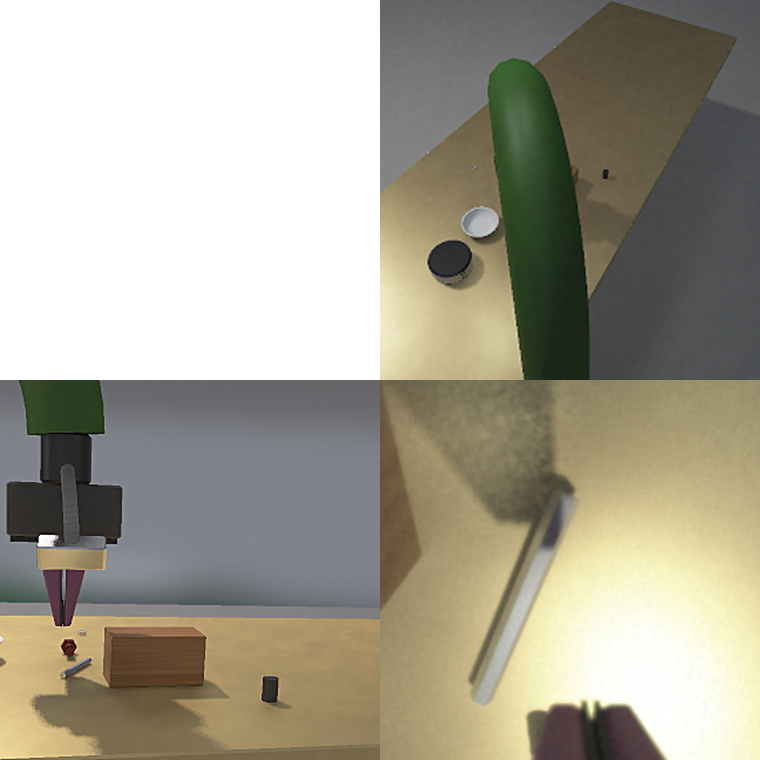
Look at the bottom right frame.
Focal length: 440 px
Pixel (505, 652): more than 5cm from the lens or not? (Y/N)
Y
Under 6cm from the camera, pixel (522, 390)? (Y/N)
N
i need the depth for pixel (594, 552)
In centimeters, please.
About 12.1cm.
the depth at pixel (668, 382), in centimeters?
Roughly 10.6cm.
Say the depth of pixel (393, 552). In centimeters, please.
Around 9.8cm.
